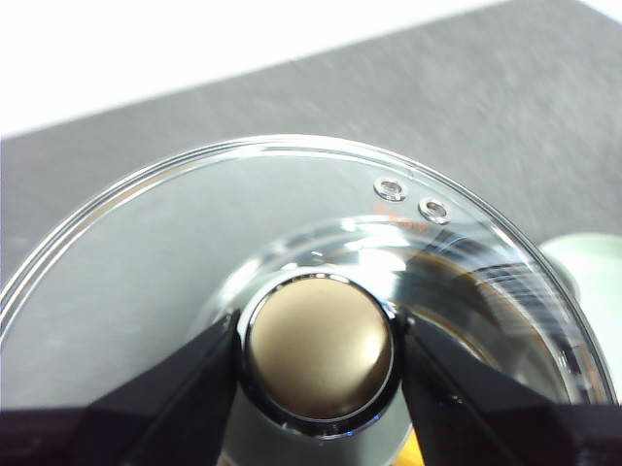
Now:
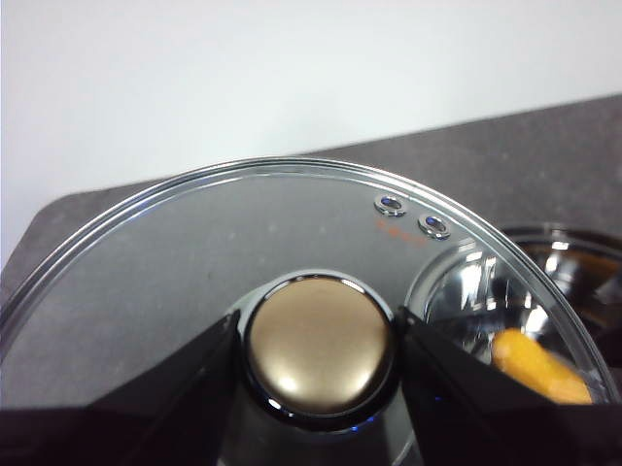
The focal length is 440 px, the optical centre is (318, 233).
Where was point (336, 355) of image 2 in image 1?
moved
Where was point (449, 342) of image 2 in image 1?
on the gripper
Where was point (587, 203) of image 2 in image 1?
hidden
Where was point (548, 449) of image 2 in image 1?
on the gripper
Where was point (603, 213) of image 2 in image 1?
hidden
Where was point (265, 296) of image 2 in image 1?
moved
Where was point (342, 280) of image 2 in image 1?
moved
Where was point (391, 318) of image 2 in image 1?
on the gripper
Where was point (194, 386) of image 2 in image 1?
on the gripper
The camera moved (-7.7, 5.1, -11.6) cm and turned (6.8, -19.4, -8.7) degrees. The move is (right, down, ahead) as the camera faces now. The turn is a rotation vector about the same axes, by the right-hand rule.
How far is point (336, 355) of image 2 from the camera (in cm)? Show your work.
Match in image 1: it moved, so can't triangulate
Depth: about 10.9 cm
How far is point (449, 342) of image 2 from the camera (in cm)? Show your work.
Match in image 1: it moves with the camera, so can't triangulate
Depth: about 10.7 cm
